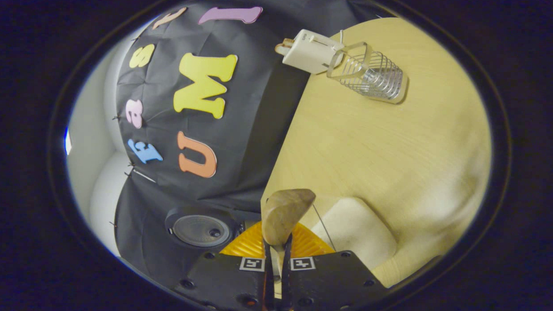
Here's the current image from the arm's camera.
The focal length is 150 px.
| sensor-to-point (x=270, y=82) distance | 22.9 in |
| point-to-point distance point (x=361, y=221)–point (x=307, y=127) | 17.1 in |
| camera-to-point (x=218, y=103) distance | 24.4 in |
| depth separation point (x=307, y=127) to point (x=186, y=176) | 13.3 in |
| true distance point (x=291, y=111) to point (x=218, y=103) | 13.9 in |
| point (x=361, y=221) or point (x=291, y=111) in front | point (x=361, y=221) |
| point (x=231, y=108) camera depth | 25.2 in |
